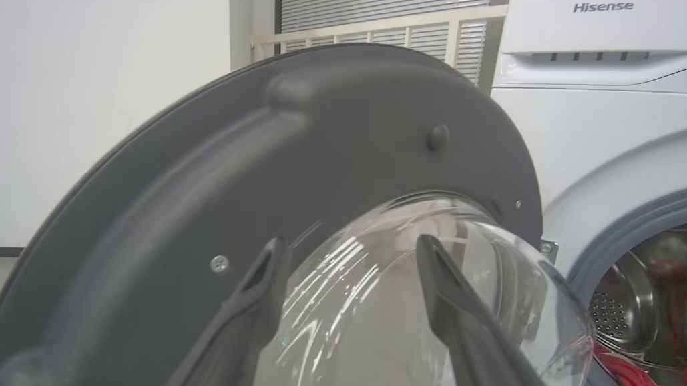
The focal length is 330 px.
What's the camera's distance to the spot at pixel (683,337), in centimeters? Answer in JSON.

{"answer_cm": 56.4}

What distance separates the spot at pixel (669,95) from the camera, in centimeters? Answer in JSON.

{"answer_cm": 28.9}

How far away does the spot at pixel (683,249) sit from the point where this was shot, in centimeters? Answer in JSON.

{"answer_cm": 55.4}

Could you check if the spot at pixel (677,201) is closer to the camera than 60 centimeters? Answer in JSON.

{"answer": true}

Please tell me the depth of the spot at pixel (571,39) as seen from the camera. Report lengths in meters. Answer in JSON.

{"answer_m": 0.334}

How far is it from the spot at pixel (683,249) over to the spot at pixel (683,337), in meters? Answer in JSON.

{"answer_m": 0.173}

